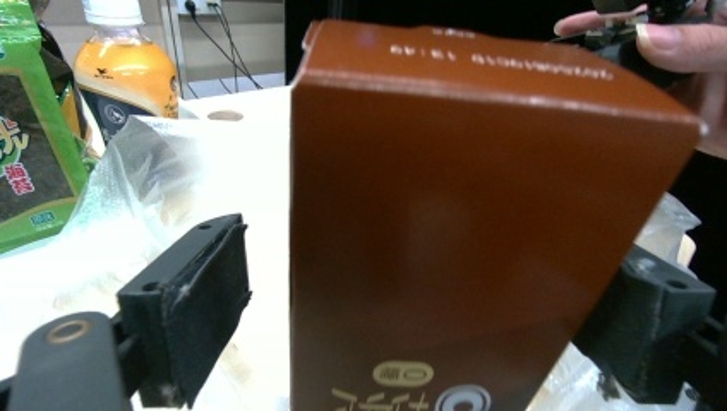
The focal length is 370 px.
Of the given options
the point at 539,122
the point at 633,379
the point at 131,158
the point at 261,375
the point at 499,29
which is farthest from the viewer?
the point at 499,29

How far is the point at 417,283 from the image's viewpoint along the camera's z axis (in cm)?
6.0

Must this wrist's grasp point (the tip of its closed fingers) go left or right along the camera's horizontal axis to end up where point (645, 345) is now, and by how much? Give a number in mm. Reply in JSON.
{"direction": "right", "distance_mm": 39}

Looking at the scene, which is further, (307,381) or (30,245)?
(30,245)

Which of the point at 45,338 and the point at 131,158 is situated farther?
the point at 131,158

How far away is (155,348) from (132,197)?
104 mm

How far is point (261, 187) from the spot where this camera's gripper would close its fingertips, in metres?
0.099

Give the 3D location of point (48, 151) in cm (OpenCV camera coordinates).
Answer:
(-21.9, -3.8, 25.7)

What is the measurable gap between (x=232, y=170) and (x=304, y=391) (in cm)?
12.6

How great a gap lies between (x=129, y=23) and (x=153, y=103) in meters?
0.049

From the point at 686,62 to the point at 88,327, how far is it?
0.235 m

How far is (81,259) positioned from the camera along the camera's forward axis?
129 millimetres

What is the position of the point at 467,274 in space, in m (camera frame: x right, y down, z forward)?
(0.017, 0.011, 0.059)

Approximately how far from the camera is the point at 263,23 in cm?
155.3

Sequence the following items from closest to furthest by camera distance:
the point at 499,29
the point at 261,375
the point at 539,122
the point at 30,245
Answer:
1. the point at 539,122
2. the point at 261,375
3. the point at 30,245
4. the point at 499,29

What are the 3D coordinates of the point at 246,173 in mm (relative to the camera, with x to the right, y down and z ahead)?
(-57, -16, 181)

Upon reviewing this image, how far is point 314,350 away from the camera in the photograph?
0.227 feet

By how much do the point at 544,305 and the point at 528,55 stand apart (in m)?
0.042

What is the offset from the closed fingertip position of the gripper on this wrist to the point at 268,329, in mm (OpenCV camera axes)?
(-69, 69, 118)

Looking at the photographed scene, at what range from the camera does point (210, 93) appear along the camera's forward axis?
1469 mm

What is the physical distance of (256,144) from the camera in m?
0.179

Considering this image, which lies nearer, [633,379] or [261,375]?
[633,379]

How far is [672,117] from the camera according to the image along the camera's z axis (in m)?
0.046

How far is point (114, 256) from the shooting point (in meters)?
0.133

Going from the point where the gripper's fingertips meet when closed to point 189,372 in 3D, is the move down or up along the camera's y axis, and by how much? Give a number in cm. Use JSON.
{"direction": "down", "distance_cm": 2.3}

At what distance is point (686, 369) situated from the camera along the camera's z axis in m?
0.064

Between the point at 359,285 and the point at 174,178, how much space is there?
0.448 feet
